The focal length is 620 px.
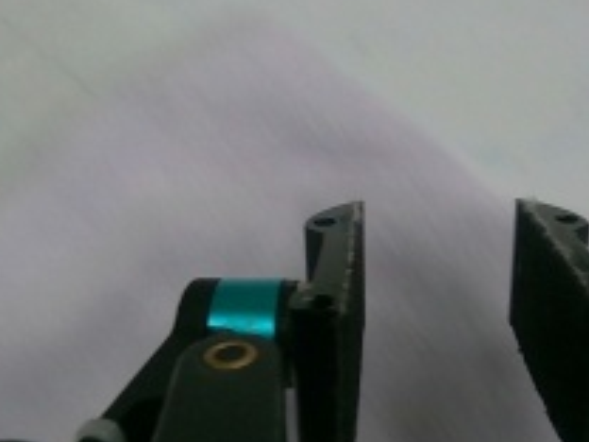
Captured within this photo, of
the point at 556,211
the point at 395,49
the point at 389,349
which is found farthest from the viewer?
the point at 395,49

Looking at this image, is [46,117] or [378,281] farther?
[46,117]

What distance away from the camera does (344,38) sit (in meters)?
0.20

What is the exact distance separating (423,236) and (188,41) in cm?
9.5

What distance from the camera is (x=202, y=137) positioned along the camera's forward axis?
0.587ft

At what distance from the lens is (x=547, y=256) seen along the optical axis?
8.9 centimetres

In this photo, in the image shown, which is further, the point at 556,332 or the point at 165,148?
the point at 165,148

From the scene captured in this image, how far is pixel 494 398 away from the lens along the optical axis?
0.14 m

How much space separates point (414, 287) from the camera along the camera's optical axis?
15.7 centimetres

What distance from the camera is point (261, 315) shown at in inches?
3.19

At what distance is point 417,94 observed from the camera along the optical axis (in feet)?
0.61

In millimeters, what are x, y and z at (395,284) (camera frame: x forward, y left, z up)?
(158, -26, -17)

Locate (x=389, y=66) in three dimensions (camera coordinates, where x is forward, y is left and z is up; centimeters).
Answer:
(19.1, -3.0, 4.8)

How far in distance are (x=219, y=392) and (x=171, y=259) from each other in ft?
0.33

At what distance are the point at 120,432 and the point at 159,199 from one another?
4.17 inches

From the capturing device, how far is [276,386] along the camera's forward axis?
6.4 cm

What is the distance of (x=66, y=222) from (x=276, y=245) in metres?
0.05

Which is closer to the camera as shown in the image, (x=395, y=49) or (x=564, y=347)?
(x=564, y=347)

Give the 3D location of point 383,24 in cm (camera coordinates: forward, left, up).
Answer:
(19.9, -2.9, 6.4)

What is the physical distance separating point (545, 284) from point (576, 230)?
0.01 meters

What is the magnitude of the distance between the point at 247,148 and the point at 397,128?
0.144 feet

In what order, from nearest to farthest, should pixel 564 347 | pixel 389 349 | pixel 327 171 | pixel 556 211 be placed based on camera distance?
1. pixel 564 347
2. pixel 556 211
3. pixel 389 349
4. pixel 327 171

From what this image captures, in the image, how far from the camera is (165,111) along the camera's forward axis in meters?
0.18
